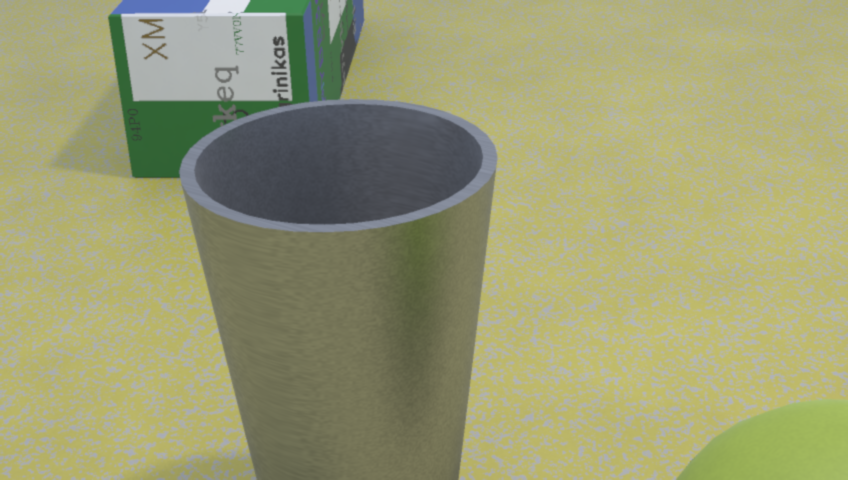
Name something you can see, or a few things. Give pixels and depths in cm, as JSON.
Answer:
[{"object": "box", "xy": [222, 66], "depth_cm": 44.4}]

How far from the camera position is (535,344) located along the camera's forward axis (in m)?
0.360

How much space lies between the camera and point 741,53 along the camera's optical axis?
1.884 ft

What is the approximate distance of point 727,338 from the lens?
360 mm

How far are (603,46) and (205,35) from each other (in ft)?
0.731

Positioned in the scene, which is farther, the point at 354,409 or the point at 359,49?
the point at 359,49

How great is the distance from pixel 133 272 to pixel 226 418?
92 mm

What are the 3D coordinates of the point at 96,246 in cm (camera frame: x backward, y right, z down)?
(-42.1, -11.3, 0.2)

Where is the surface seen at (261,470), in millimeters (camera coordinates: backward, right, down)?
(-276, -37, 52)

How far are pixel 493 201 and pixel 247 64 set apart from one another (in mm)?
102

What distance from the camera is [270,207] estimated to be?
0.284 metres

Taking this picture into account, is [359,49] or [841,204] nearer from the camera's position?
[841,204]

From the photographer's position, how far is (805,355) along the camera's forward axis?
0.352 metres

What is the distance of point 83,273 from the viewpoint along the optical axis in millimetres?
404

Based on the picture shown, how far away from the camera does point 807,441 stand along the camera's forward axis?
212 mm

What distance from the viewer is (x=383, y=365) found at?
246 mm

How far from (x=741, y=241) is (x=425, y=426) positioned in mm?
189

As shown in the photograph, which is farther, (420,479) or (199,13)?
(199,13)
